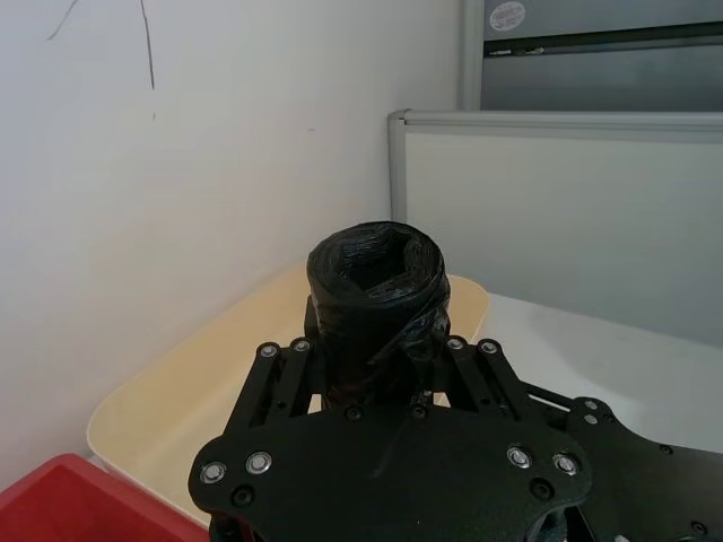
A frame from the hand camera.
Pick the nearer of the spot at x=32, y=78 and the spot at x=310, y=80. the spot at x=32, y=78
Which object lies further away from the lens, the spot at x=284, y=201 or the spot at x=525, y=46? the spot at x=525, y=46
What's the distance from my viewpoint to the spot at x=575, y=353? 23.6 in
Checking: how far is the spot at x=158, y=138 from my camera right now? 16.9 in
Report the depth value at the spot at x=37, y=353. 14.4 in
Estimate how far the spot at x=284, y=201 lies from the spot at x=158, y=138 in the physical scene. 7.8 in
